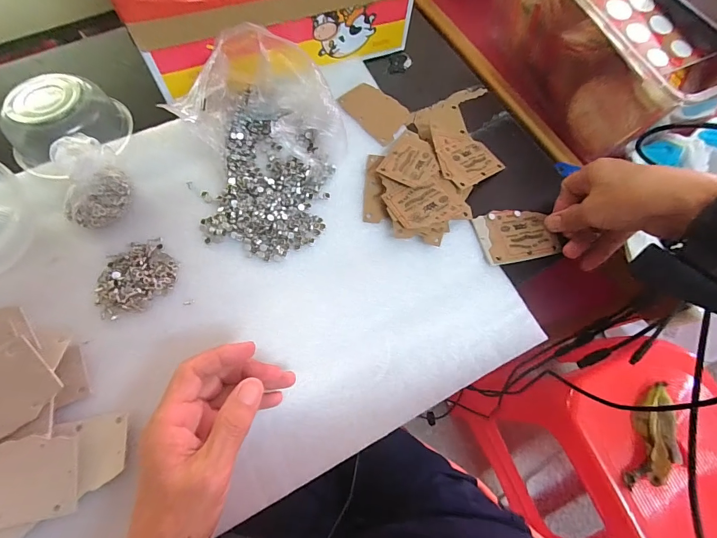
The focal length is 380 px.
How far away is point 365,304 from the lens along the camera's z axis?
348 mm

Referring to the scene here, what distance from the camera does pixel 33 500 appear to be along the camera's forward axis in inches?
10.49

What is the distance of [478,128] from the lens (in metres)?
0.439

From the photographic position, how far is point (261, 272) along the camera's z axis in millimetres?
347

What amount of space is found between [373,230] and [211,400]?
20.4 centimetres

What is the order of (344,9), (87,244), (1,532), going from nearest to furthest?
(1,532) < (87,244) < (344,9)

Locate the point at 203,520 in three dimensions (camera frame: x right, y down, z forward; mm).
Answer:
(-92, 148, 223)

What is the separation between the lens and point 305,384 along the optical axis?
31.9cm

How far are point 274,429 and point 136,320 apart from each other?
15.1cm

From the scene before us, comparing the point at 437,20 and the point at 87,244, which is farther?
the point at 437,20

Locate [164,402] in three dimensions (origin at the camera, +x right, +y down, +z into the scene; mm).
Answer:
(-126, 87, 246)

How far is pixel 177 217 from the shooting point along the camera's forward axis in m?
0.361

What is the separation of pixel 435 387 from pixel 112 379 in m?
0.265

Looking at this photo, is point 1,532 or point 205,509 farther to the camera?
point 1,532

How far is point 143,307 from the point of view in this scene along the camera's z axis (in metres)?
0.327

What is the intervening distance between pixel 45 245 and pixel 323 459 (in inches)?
12.29

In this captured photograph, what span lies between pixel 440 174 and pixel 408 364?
19.1cm

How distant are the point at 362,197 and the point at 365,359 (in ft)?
0.530

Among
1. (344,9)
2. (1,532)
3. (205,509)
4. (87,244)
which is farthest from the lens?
(344,9)

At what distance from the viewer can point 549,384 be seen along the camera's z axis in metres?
0.656

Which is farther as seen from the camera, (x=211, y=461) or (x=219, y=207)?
(x=219, y=207)

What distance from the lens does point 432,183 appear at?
0.377 meters

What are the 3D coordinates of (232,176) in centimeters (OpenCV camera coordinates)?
(-12.3, -9.0, 36.7)
